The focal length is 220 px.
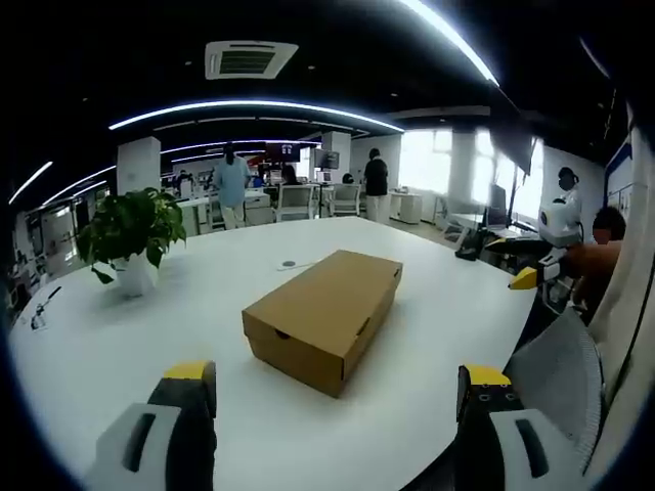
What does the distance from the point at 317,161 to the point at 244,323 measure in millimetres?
3674

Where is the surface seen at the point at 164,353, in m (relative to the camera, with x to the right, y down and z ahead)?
(-0.312, 0.156, 0.272)

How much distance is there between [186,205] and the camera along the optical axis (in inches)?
95.49

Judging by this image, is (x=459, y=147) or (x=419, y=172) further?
(x=419, y=172)

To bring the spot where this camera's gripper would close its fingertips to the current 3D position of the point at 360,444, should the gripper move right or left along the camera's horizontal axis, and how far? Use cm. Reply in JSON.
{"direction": "right", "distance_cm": 3.0}

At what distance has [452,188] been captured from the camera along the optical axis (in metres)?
3.96

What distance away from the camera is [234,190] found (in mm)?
2389

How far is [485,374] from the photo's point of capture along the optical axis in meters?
0.08

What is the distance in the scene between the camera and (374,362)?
1.034ft

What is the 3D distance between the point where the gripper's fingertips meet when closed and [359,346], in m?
0.16

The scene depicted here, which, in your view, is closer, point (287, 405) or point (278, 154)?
point (287, 405)

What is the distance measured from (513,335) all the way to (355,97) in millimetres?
4637

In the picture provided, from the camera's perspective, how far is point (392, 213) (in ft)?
15.78

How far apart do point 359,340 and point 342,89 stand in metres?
4.35

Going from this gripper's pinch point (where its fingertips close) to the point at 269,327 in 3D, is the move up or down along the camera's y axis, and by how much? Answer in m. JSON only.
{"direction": "down", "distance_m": 0.026}

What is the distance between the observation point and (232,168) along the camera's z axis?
2247mm

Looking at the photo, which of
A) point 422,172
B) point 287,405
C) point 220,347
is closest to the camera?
point 287,405

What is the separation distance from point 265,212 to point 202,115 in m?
3.05

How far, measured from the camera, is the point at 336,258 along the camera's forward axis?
1.527 feet

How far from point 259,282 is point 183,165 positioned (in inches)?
268.43

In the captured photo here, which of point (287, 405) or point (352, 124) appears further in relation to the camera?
point (352, 124)

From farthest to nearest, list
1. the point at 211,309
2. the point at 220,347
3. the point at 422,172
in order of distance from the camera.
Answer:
1. the point at 422,172
2. the point at 211,309
3. the point at 220,347

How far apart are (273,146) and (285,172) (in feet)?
1.92

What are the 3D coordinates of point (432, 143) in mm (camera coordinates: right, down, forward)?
(2209, -2867, 4084)

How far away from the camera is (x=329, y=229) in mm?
1054

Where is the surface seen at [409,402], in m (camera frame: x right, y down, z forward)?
(0.099, 0.186, 0.241)

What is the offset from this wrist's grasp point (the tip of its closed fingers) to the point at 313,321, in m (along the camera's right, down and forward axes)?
(-0.027, 0.019, 0.141)
